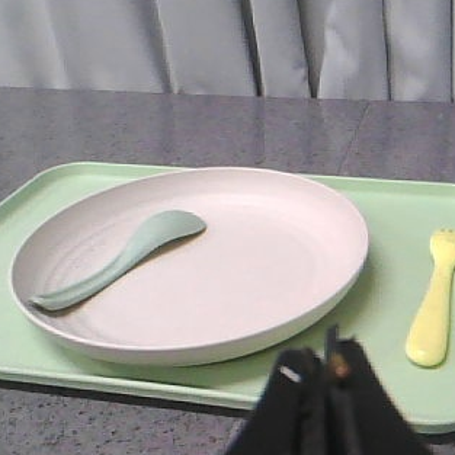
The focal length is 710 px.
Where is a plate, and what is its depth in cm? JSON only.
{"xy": [278, 255], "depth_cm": 49.9}
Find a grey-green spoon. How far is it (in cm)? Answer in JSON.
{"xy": [169, 226], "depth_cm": 51.0}
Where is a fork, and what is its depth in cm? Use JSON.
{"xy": [426, 342], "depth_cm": 39.8}
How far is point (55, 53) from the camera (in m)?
0.876
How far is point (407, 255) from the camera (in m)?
0.495
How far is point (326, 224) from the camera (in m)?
0.511
